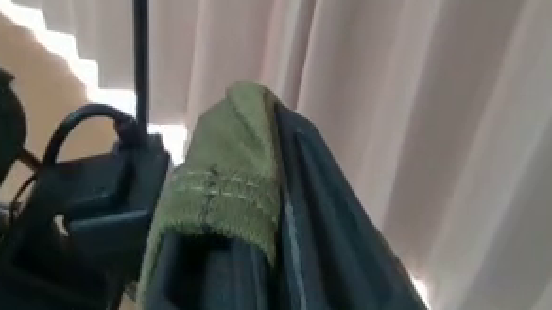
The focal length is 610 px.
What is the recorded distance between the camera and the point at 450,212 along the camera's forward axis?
930 millimetres

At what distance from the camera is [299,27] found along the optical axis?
2.929 ft

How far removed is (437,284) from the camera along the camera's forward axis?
1.009 metres

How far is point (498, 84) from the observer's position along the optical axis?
31.46 inches

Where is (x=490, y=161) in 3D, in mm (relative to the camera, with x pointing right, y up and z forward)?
(282, -9, 844)

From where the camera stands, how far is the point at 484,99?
2.702ft

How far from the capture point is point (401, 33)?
0.815 m

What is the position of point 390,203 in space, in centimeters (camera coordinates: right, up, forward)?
(17.2, -7.3, 96.1)

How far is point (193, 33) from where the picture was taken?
1020 millimetres

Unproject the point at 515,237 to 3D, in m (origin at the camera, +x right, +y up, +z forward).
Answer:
(0.324, -0.112, 0.873)

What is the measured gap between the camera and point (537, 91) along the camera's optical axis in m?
0.759

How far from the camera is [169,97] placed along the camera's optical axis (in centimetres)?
116.0
